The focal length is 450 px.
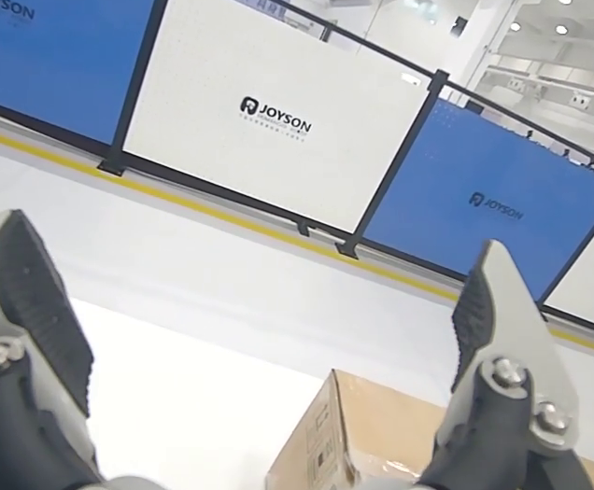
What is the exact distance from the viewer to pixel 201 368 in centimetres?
58.6

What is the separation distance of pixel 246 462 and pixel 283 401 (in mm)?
117

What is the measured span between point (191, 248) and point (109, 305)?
2.038 feet

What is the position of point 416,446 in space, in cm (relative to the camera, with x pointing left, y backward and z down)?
(-9.7, -38.0, 16.6)

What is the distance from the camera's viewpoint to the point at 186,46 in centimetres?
216.5

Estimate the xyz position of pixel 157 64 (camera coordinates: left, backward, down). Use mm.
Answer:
(710, -2184, -923)

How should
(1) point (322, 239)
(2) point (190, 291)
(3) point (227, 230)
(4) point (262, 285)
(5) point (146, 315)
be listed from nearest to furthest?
(5) point (146, 315)
(2) point (190, 291)
(4) point (262, 285)
(3) point (227, 230)
(1) point (322, 239)

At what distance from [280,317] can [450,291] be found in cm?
156.1

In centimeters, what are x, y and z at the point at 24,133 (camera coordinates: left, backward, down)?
(151.2, -231.4, -61.7)

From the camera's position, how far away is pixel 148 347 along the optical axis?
57.4 cm

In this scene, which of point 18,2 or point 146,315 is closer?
point 146,315

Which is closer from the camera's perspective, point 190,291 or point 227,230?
point 190,291

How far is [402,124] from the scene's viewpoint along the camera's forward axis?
99.68 inches

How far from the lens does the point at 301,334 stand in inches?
74.39

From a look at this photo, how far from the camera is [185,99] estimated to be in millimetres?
2294

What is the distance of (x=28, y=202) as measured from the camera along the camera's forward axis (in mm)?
1793

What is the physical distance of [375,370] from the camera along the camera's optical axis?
1.909 metres

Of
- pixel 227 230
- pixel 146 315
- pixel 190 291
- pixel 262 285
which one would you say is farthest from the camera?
pixel 227 230

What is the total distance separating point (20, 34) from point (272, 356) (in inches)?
77.10

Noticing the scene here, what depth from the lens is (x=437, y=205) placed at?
110.02 inches

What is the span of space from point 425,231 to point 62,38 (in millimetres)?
2323

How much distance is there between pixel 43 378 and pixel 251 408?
20.63 inches

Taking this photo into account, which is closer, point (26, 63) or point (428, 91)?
point (26, 63)
